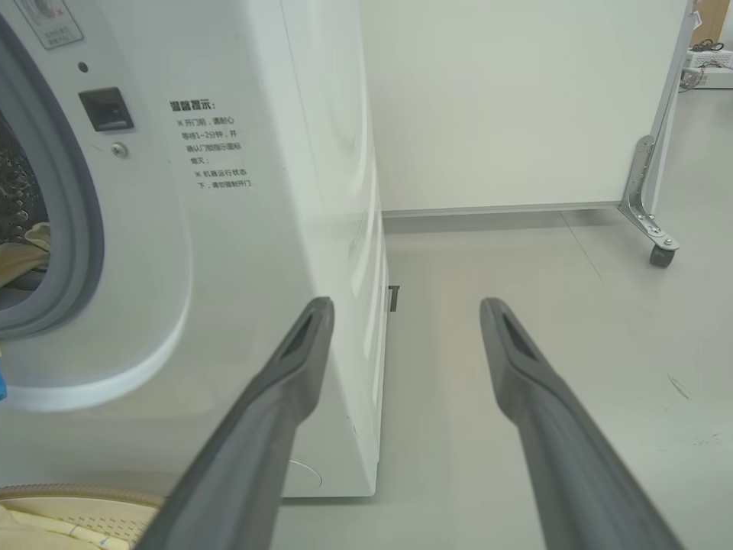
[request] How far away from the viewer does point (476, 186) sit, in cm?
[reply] 84.7 cm.
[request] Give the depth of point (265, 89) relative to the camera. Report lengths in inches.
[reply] 7.0 in.
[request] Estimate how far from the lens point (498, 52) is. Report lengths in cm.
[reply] 70.9 cm.
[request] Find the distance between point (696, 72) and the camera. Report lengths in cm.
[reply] 264.7 cm.
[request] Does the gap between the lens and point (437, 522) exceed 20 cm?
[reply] Yep.
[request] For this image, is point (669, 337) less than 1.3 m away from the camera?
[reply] Yep.
